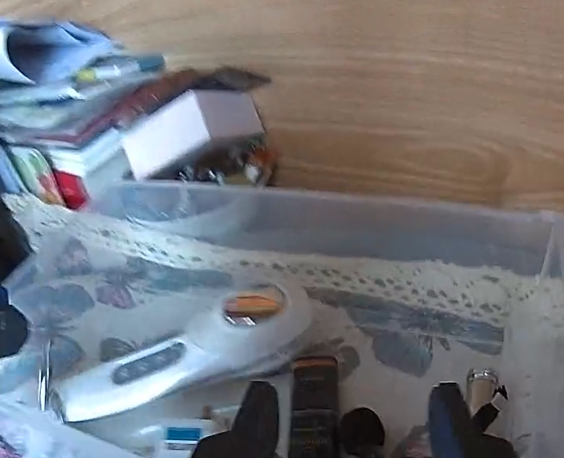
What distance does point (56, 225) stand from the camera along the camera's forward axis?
13.48 inches

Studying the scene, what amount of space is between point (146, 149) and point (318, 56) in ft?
0.425

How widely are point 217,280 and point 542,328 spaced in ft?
0.639

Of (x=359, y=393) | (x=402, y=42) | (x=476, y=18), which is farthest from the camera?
(x=402, y=42)

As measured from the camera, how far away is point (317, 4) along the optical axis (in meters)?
0.290

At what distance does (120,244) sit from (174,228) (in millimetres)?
47

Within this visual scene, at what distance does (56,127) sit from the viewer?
294 mm

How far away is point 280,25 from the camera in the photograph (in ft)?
1.020

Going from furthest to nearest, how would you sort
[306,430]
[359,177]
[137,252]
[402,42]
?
[359,177] > [137,252] > [402,42] > [306,430]

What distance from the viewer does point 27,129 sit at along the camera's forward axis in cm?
29.8

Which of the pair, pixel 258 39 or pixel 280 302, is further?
pixel 258 39

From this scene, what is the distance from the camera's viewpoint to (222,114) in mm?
313

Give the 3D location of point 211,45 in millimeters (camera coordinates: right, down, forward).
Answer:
(-55, -137, 342)

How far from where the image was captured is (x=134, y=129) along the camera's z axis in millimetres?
315

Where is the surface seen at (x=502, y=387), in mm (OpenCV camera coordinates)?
(97, 70, 192)

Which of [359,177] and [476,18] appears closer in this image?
[476,18]

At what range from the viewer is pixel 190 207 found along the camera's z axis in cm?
28.5

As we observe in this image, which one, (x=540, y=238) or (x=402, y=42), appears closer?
(x=540, y=238)

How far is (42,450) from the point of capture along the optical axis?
21.4cm

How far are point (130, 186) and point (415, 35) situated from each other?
19.4cm

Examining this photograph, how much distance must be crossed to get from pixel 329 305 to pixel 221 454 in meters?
0.192

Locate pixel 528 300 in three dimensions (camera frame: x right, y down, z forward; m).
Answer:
(0.131, 0.037, 0.233)

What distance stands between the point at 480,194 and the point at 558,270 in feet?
0.458
